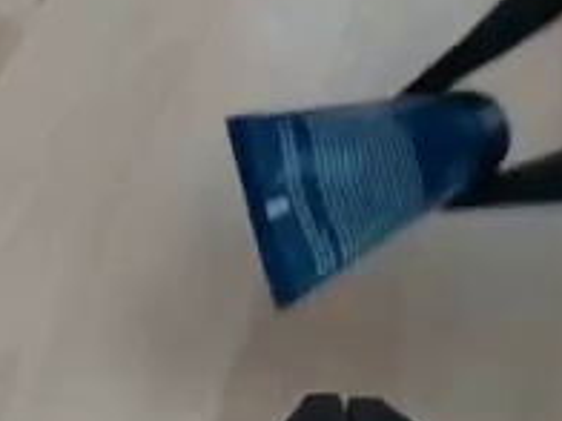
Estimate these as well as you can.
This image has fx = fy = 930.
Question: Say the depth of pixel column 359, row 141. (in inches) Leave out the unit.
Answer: 9.3

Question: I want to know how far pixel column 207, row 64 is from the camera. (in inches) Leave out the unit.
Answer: 12.2

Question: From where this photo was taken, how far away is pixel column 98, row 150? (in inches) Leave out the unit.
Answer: 10.8

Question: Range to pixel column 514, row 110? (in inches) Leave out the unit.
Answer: 14.4

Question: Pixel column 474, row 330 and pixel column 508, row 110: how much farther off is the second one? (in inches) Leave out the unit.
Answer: 2.5

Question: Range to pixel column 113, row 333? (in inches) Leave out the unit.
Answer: 9.7

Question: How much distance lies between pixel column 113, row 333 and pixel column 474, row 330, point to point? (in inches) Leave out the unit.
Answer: 4.8

